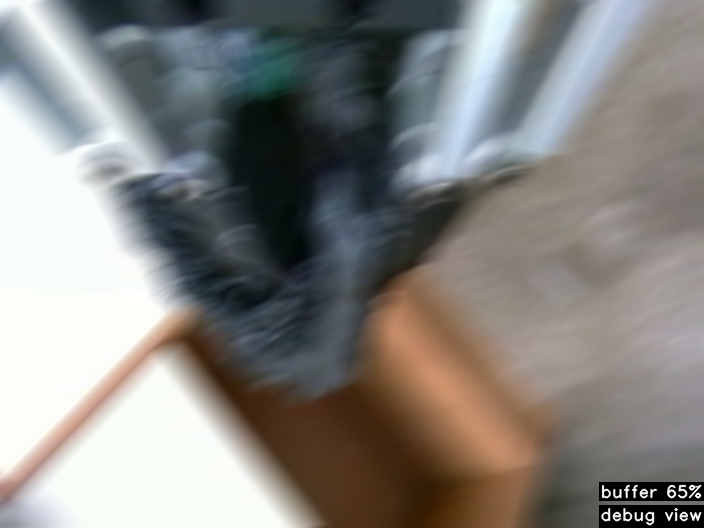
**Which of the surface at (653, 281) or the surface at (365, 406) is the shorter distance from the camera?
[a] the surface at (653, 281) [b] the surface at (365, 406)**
[a]

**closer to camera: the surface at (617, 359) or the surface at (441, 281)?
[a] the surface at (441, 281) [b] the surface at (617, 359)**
[b]

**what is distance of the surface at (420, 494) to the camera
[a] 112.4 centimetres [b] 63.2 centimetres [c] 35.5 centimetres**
[b]

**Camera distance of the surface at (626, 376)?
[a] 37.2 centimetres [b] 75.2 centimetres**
[a]

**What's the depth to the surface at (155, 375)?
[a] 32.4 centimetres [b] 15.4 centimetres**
[a]

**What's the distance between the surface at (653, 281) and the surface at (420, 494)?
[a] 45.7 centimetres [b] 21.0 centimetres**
[a]

